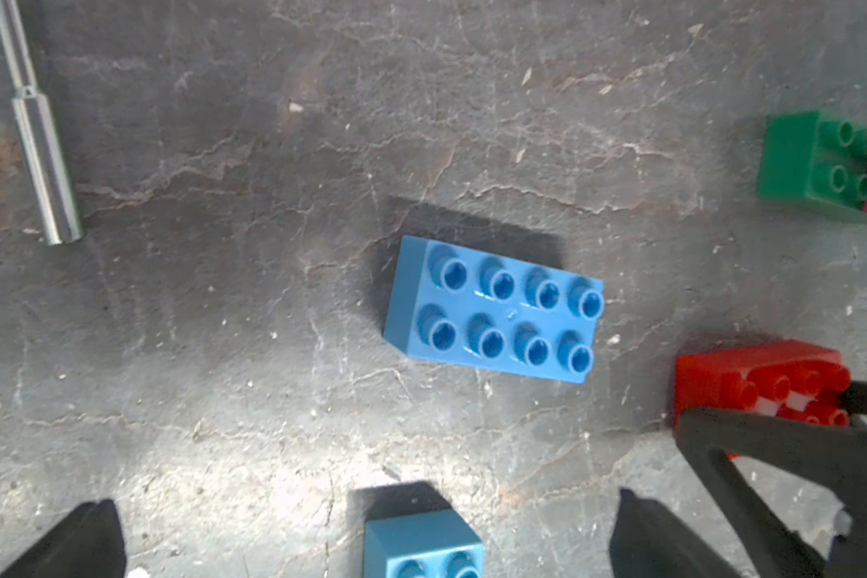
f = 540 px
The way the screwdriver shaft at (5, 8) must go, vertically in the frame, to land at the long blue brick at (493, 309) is down.
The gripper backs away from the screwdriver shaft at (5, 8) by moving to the right.
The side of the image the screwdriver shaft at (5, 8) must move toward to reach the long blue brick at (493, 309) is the right.
